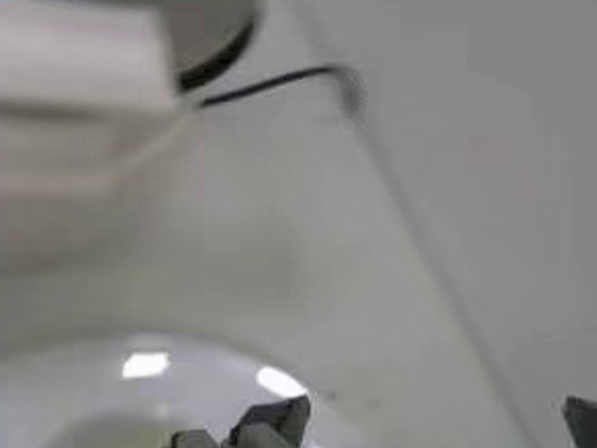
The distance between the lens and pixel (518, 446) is 44.0 centimeters.
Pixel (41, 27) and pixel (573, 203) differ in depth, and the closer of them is pixel (41, 27).
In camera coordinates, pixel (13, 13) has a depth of 27.6 centimeters.
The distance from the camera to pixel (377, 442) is 39.9 centimeters.
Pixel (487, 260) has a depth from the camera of 51.5 centimeters.
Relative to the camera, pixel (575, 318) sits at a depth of 49.2 centimeters.
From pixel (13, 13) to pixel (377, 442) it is 28.9 centimeters.
